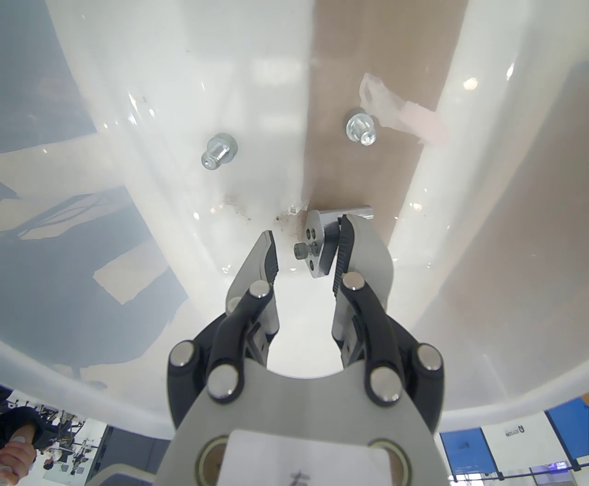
1. What is the depth value of the silver bolt? Give it in centimetres. A rough figure will do. Number only.
10
2. Does the silver bolt surpass 2.6 cm in width?
nope
3. Looking at this photo, what's the depth of the small silver drilled metal block? Give it in centimetres. A rough figure will do. Number only.
13
